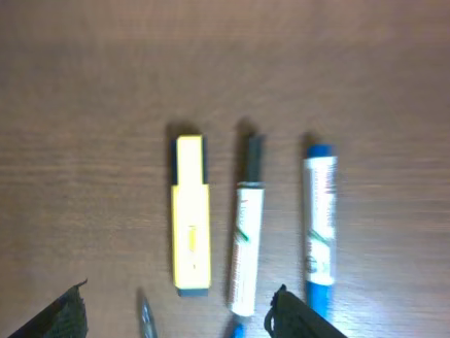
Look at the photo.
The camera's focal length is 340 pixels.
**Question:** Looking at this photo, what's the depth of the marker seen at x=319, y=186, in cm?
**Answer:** 23.9 cm

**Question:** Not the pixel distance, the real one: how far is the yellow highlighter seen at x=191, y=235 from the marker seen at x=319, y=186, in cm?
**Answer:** 9.9 cm

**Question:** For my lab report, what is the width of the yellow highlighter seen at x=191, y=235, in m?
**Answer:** 0.026 m

